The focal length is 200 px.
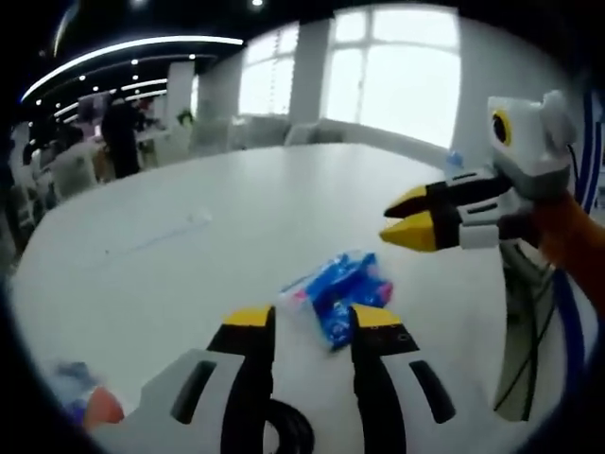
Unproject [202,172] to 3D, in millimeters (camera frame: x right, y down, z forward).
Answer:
(-390, -179, 637)

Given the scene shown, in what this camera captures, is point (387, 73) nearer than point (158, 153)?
Yes

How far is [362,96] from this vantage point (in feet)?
6.696

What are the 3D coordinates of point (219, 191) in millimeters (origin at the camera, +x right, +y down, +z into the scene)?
(-248, -83, 505)

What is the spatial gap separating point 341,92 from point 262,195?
94.95 inches

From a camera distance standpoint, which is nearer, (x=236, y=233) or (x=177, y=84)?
(x=236, y=233)

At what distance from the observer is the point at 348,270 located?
0.831 ft

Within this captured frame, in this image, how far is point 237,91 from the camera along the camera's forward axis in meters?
3.599

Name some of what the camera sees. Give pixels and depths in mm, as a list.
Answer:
- blue snack packet [342,290]: 230 mm
- thin pale strip [175,230]: 333 mm
- white table [189,274]: 249 mm

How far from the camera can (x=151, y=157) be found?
2.255 metres

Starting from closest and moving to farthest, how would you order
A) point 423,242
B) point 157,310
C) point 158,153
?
1. point 423,242
2. point 157,310
3. point 158,153

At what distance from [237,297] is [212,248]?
0.381ft

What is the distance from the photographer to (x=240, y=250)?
0.314 m

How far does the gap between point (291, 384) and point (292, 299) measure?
0.371ft

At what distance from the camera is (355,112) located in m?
2.181

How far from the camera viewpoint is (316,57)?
7.121 feet

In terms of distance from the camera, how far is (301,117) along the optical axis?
2.745 meters

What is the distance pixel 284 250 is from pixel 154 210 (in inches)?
13.90
